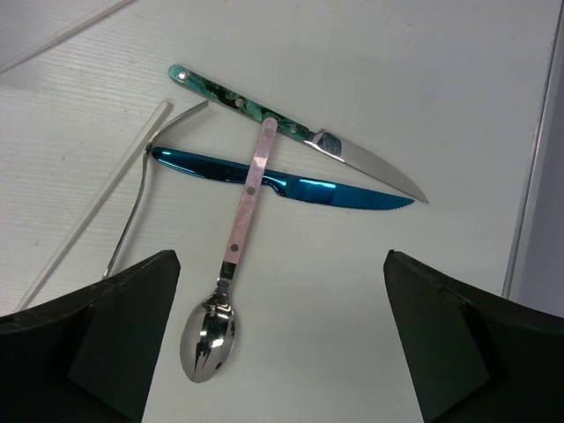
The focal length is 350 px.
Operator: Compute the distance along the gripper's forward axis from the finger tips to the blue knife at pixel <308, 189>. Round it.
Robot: 12 centimetres
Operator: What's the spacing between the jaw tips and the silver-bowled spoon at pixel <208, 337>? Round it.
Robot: 15 centimetres
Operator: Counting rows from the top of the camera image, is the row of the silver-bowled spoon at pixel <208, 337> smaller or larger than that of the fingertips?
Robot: larger
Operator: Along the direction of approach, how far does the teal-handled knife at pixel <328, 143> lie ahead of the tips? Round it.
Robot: 14 centimetres
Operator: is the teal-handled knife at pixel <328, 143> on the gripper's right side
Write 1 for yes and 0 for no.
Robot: 1
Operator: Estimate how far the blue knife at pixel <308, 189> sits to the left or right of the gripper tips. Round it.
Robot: 2 centimetres to the right
